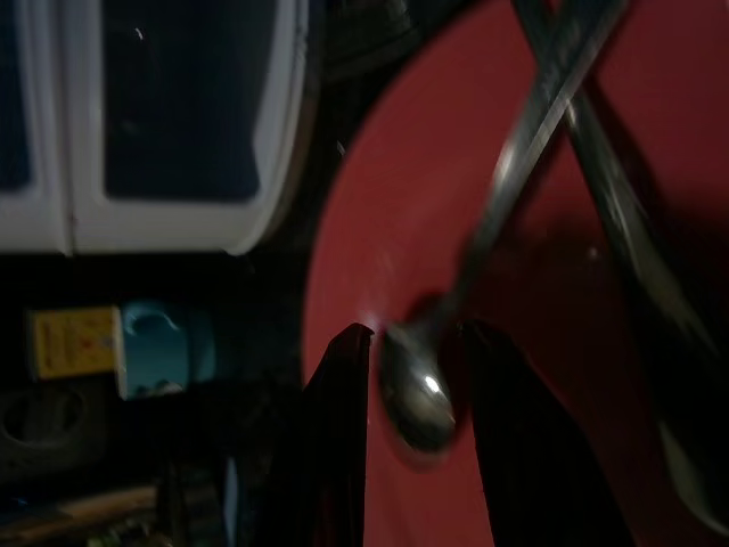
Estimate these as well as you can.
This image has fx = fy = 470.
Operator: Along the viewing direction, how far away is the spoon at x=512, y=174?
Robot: approximately 11.2 centimetres
